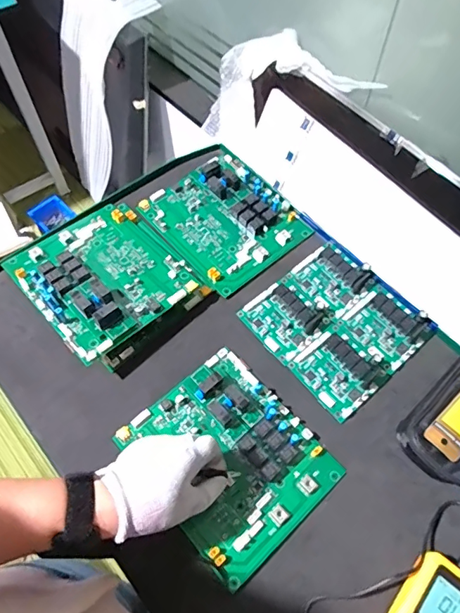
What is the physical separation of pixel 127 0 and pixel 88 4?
4.86 inches

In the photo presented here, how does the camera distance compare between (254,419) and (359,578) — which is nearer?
(359,578)

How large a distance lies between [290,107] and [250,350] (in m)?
0.65

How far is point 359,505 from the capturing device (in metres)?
0.49

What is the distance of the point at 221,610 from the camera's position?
45.3 cm

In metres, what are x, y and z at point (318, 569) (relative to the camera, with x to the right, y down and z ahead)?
(0.089, 0.264, 0.457)

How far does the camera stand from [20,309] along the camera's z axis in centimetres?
59.2

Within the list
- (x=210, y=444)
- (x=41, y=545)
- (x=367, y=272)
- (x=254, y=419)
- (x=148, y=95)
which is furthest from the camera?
(x=148, y=95)

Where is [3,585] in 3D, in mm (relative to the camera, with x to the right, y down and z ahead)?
(-184, 226, 370)

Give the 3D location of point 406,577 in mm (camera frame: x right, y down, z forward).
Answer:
(175, 270, 453)

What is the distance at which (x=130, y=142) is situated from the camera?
54.66 inches

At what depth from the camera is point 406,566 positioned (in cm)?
45.5

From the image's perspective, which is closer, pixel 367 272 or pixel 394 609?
pixel 394 609

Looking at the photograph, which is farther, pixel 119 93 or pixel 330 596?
pixel 119 93

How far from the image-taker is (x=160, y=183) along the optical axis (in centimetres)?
68.9

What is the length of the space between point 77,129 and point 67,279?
1156 millimetres

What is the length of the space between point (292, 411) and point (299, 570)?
6.38 inches

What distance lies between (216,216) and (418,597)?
1.667 ft

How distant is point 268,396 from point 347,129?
2.087ft

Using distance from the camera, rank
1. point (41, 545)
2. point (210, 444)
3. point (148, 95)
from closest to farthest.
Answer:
point (41, 545) → point (210, 444) → point (148, 95)

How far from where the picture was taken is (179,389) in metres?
0.54

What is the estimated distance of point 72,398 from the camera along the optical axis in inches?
21.42

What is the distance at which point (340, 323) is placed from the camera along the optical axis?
59.3 centimetres
